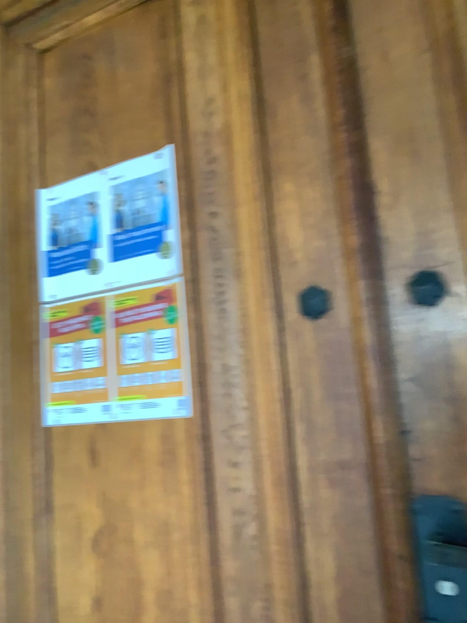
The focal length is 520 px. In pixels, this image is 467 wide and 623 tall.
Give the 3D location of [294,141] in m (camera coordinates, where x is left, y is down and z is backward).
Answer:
(-0.13, -0.33, -1.05)

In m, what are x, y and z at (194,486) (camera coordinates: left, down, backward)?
(0.08, 0.37, -1.04)

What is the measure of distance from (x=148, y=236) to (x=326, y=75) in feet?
1.66

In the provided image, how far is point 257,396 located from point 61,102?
950 mm

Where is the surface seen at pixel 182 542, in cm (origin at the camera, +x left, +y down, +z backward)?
(10, 49, -106)

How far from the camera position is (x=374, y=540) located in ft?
2.90

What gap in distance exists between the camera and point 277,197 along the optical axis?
1.05m

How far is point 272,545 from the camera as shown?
3.20ft

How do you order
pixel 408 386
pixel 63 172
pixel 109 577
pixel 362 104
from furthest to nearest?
pixel 63 172 > pixel 109 577 > pixel 362 104 > pixel 408 386

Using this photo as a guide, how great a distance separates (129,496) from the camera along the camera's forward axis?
1133 mm

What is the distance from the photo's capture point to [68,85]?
1.37 meters

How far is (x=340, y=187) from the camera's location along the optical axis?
97 centimetres

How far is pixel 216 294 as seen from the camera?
1.08m

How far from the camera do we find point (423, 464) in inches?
34.3

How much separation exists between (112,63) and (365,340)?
0.95 meters

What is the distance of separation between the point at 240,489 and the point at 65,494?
47 cm

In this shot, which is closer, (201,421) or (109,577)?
(201,421)

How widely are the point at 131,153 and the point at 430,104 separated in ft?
2.21

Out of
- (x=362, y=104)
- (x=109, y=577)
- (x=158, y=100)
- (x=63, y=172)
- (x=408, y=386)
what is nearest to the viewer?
(x=408, y=386)

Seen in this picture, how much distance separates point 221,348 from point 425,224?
0.46 m

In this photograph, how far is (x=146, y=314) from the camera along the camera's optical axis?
1.16 m

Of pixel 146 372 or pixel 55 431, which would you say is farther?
pixel 55 431

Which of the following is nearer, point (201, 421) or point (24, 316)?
point (201, 421)
